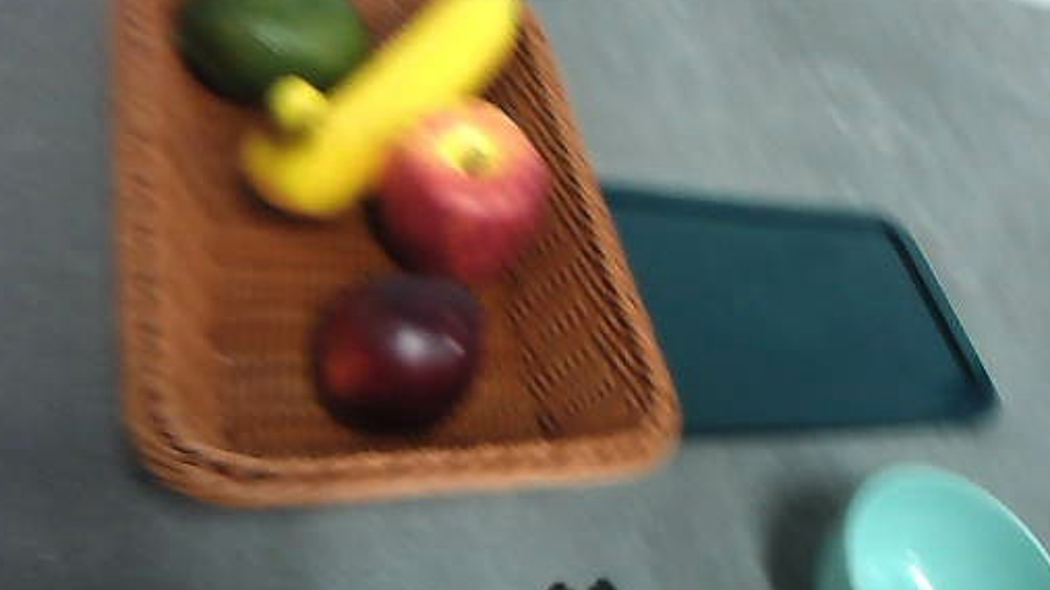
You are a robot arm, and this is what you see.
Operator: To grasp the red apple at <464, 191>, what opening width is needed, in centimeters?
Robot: 7.5 cm
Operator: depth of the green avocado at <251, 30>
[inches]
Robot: 16.2 in
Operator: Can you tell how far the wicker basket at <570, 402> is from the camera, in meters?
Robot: 0.396 m
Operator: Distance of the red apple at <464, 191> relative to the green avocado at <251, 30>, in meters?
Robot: 0.127 m
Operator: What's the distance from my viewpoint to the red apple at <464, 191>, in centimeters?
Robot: 37.9 cm
